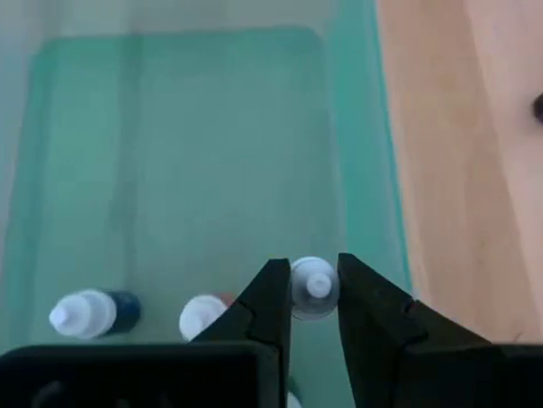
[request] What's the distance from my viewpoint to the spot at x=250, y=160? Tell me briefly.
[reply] Roughly 7.3 inches.
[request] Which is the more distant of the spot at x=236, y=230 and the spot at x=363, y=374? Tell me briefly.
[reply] The spot at x=236, y=230 is the more distant one.
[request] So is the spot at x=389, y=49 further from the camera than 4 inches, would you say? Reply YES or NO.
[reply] YES
